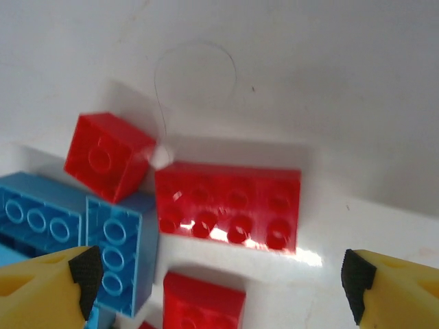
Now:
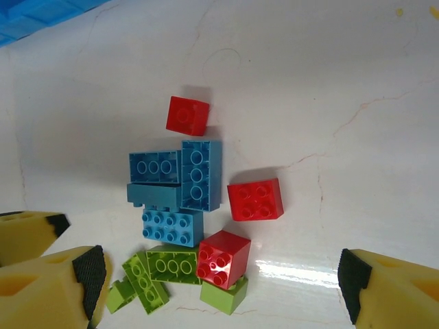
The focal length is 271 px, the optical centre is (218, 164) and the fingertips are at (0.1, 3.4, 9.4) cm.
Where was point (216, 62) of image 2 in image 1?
[186, 61]
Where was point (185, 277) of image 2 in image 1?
out of view
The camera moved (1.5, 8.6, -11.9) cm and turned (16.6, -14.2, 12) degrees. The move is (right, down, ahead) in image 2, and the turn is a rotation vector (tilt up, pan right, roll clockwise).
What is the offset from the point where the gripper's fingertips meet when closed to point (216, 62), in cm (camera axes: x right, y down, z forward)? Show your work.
In image 1: (186, 61)
Lens distortion: small
With the camera's turn undone = (186, 61) rotated by (-16.6, 14.2, -12) degrees = (242, 146)
Shift in y = 146 - 62 = 84 px
Pixels from centre = 146 - 164 = -18 px
Depth = (focal length × move down - pixels from centre × move ahead) / shift = (271 × 8.6 - (-18) × (-11.9)) / 84 = (2330.6 - 214.2) / 84 = 2116.4 / 84 = 25.2 cm
Right of the camera = (x - centre x) × depth / focal length = (216 - 218) × 25.2 / 271 = -0.2 cm
Down from the camera = (y - centre y) × depth / focal length = (62 - 164) × 25.2 / 271 = -9.5 cm
Offset = (right, down, depth) - fingertips = (-0.2, -9.5, 25.2) - (0.1, 3.4, 9.4) = (-0.3, -12.9, 15.8) cm
Would the fingertips close on that exact spot? no
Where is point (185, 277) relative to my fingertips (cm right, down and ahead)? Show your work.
In image 1: out of view, so can't triangulate
Estimated depth ≈ 26.1 cm
Right of the camera = (x - centre x) × depth / focal length = (185 - 218) × 26.1 / 271 = -3.2 cm
Down from the camera = (y - centre y) × depth / focal length = (277 - 164) × 26.1 / 271 = 10.9 cm
Offset = (right, down, depth) - fingertips = (-3.2, 10.9, 26.1) - (0.1, 3.4, 9.4) = (-3.3, 7.5, 16.7) cm
Would the fingertips close on that exact spot? no
